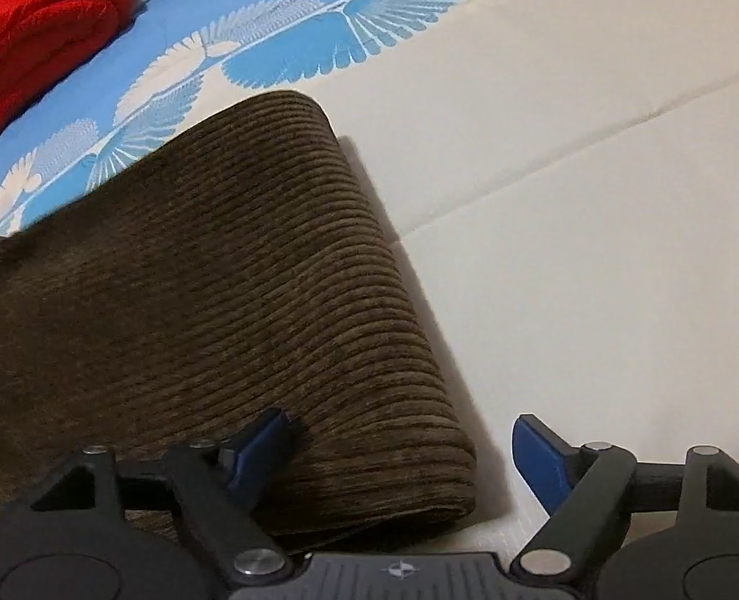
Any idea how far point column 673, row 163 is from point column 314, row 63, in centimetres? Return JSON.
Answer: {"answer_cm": 30.9}
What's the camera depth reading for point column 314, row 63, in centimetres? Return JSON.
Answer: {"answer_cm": 39.8}
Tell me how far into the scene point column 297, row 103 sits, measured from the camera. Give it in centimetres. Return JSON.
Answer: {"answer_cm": 23.7}
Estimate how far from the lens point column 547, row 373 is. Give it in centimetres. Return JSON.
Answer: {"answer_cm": 19.7}
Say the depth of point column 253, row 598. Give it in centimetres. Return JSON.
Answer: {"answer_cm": 5.2}
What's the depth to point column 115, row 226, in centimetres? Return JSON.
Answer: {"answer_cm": 22.8}
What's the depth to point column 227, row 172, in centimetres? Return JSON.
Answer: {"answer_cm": 22.4}
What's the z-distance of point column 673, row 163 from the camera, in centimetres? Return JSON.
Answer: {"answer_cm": 22.6}
